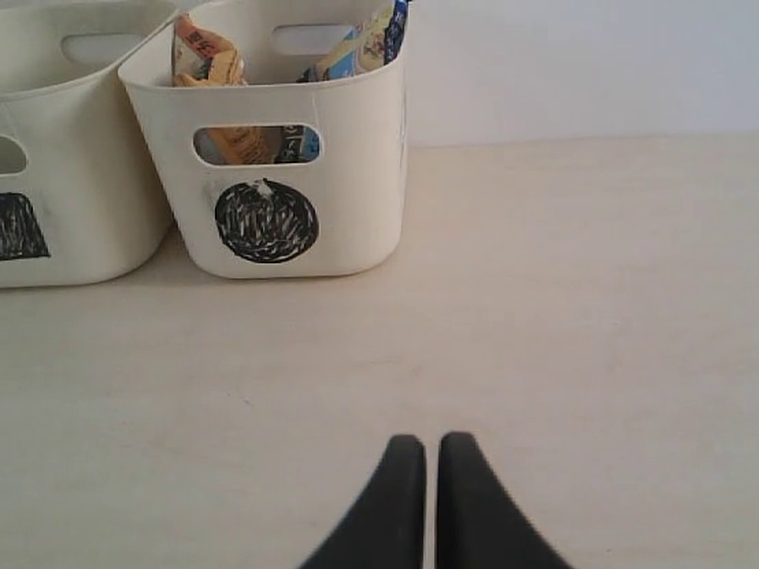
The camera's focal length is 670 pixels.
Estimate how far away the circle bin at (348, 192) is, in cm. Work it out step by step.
Actual span ≈ 16.3 cm
Edges: (146, 140), (404, 136)
Apparent span = sqrt((404 - 146)^2 + (140 - 136)^2) = 258 px
Depth = focal length * actual span / apparent span = 670 * 16.3 / 258 = 42.3 cm
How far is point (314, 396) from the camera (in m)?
0.385
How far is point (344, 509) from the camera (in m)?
0.322
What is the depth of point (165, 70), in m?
0.488
